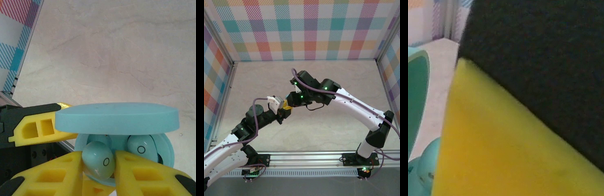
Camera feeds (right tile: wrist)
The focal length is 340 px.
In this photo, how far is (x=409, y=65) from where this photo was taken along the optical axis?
0.311 ft

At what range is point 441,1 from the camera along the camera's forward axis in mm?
909

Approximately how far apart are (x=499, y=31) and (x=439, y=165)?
25 mm

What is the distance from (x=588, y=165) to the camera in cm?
4.3

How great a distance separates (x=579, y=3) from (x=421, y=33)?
0.895 m

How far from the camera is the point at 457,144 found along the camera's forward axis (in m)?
0.049

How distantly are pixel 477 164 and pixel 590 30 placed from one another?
0.90 inches

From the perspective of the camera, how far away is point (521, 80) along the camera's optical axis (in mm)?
42

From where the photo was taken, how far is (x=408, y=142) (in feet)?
0.348

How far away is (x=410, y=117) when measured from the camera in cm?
10.6

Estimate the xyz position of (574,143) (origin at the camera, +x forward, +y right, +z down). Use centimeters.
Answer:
(4.2, 0.8, 0.5)

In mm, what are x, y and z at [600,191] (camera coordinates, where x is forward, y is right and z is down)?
(43, 11, 11)

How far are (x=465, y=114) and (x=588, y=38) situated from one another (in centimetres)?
1.7

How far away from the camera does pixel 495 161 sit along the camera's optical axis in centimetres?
4.7

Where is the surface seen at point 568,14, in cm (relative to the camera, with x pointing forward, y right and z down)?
(4.0, 0.7, -0.9)

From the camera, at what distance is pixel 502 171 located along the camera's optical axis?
4.7 cm
